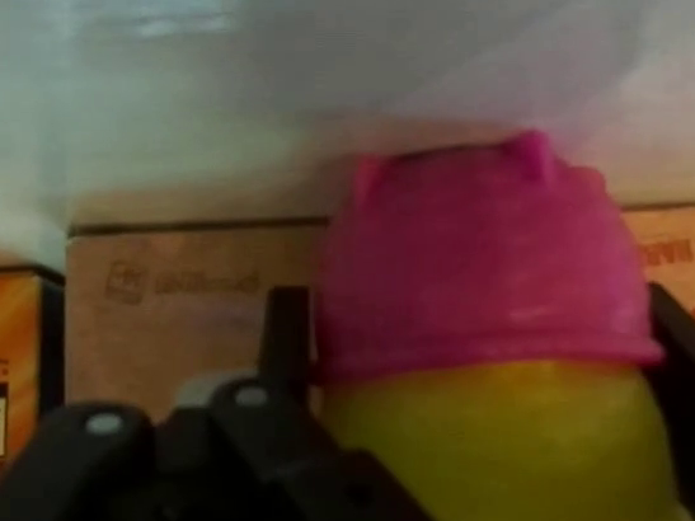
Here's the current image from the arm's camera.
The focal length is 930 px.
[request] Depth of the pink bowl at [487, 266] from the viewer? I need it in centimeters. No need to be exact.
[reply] It's roughly 13 cm from the lens.
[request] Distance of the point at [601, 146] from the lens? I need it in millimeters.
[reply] Around 150 mm.
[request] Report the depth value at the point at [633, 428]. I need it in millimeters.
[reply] Approximately 133 mm.
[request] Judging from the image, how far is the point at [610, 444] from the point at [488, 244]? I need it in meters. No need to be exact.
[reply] Close to 0.03 m.
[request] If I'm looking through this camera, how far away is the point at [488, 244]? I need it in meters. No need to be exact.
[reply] The camera is 0.14 m from the point at [488, 244].
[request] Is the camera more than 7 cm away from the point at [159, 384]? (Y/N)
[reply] Y.
